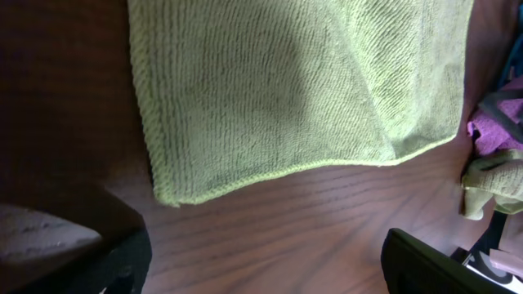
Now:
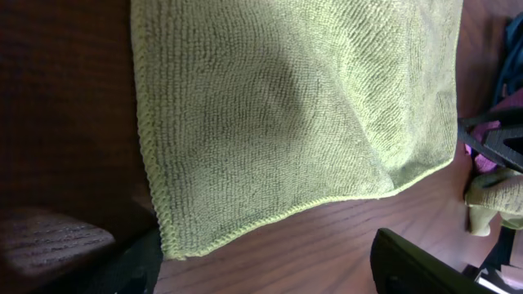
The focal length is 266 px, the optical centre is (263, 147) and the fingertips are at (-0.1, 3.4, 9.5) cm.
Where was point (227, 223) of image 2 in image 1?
[224, 174]
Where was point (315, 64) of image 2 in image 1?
[324, 10]
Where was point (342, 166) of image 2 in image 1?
[346, 127]
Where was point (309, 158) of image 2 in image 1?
[312, 115]
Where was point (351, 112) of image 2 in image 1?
[358, 69]
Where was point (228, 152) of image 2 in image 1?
[228, 96]
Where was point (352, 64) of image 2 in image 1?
[362, 19]
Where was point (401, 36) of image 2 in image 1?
out of view
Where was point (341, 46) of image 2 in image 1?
out of view
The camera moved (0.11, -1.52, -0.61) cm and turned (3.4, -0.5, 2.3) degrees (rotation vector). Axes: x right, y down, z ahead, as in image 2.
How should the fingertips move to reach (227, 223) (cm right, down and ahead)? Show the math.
Same point in image 1: (224, 174)
Lens distortion: small
With the camera's turn undone = (224, 174) rotated by (-3.4, 0.5, -2.3) degrees = (228, 192)
Disparity in y = 192 - 223 = -31 px
Pixels from centre = 192 - 147 = 45 px
Depth = (focal length · move down - pixels from centre · move ahead) / disparity = (266 · (-1.52) - 45 · (-0.61)) / (-31) = (-404.32 - (-27.45)) / (-31) = -376.87 / (-31) = 12.2 cm
Right of the camera = (x - centre x) · depth / focal length = (227 - 263) · 12.2 / 266 = -1.7 cm
Down from the camera = (y - centre y) · depth / focal length = (223 - 147) · 12.2 / 266 = 3.5 cm
From the fingertips = (right, down, depth) - fingertips = (-1.7, 3.5, 12.2) - (-0.1, 3.4, 9.5) = (-1.6, 0.1, 2.7) cm
Between the fingers? no
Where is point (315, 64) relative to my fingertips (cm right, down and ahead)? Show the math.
Same point in image 1: (324, 10)
Lens distortion: small
With the camera's turn undone = (324, 10) rotated by (-3.4, 0.5, -2.3) degrees = (320, 27)
Disparity in y = 27 - 64 = -37 px
Pixels from centre = 27 - 147 = -120 px
Depth = (focal length · move down - pixels from centre · move ahead) / disparity = (266 · (-1.52) - (-120) · (-0.61)) / (-37) = (-404.32 - 73.2) / (-37) = -477.52 / (-37) = 12.9 cm
Right of the camera = (x - centre x) · depth / focal length = (315 - 263) · 12.9 / 266 = 2.5 cm
Down from the camera = (y - centre y) · depth / focal length = (64 - 147) · 12.9 / 266 = -4.0 cm
From the fingertips = (right, down, depth) - fingertips = (2.5, -4.0, 12.9) - (-0.1, 3.4, 9.5) = (2.6, -7.4, 3.4) cm
Between the fingers? no
